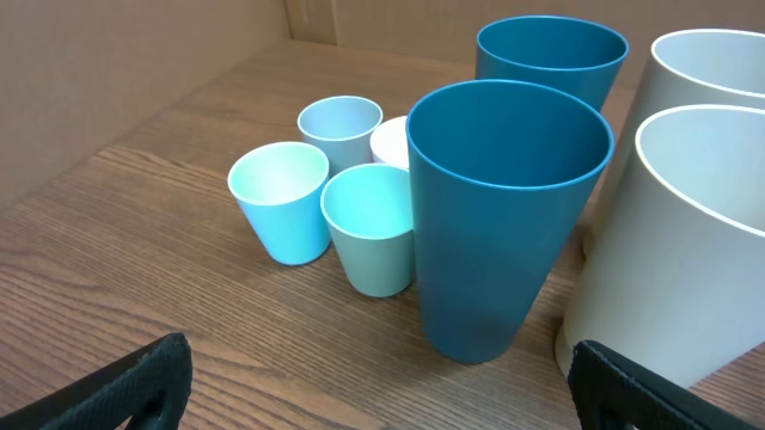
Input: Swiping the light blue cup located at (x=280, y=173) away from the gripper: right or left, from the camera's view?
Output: left
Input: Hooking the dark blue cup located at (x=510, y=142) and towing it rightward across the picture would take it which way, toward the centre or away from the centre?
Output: away from the centre
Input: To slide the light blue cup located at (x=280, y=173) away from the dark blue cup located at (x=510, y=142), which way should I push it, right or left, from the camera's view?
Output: left
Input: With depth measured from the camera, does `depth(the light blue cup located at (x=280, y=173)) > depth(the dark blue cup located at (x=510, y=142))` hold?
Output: yes
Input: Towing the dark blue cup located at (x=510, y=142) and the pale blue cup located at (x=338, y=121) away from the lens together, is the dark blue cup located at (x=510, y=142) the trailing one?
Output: yes
